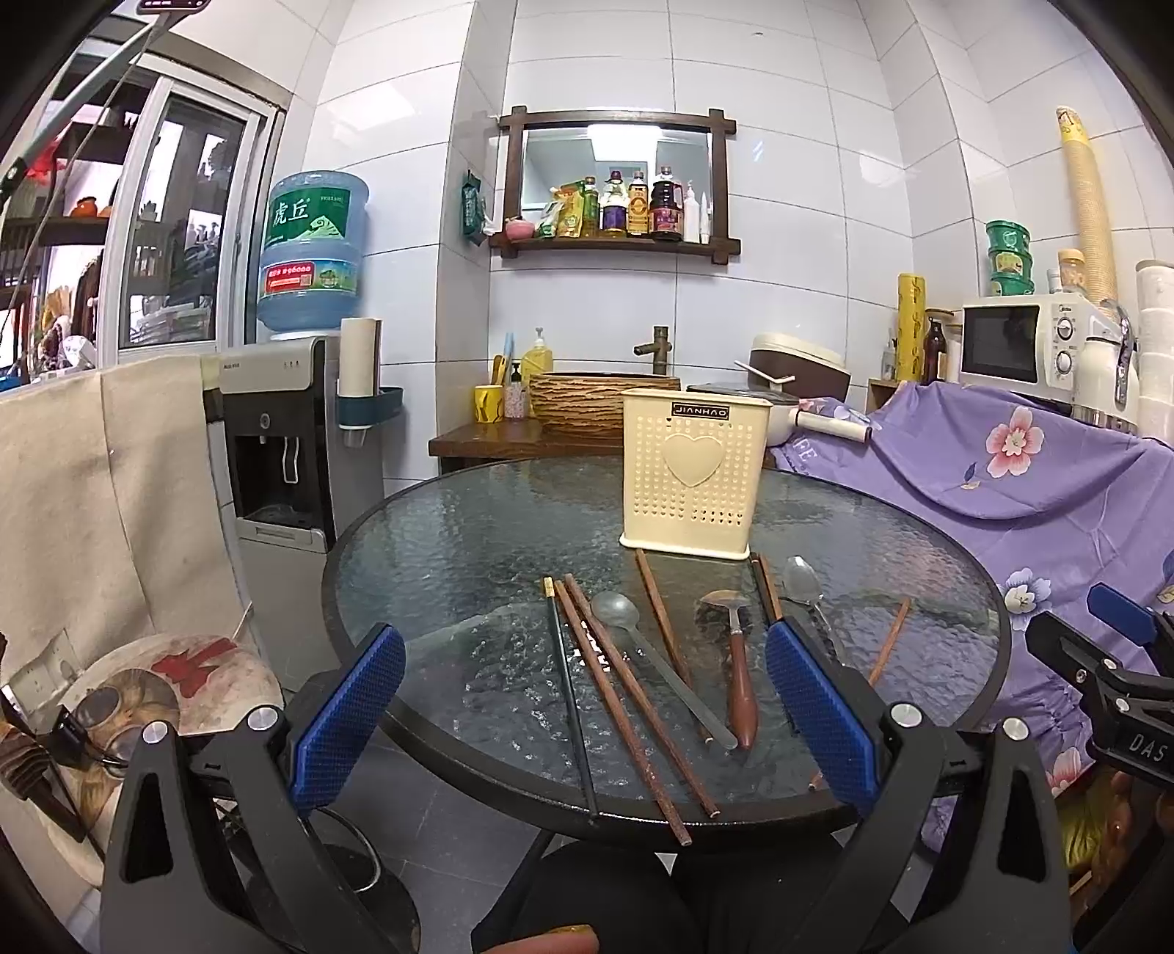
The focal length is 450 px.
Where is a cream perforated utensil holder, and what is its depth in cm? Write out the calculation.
Pixel: (694, 476)
Endpoints: (625, 465), (758, 480)
Size in the image = √((758 − 625)² + (480 − 465)²) = 134 px
True size ≈ 13.0 cm
Depth = focal length × true size ÷ size in the image = 450 × 13.0 ÷ 134 = 43.7 cm
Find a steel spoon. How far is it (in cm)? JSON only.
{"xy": [799, 584], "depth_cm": 35.6}
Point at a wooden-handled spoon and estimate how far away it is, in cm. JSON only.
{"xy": [737, 660], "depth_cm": 25.8}
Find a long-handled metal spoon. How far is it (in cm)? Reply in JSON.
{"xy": [659, 660], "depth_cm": 28.1}
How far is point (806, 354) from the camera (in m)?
1.094
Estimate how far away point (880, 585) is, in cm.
37.1
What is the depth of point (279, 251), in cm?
72.1
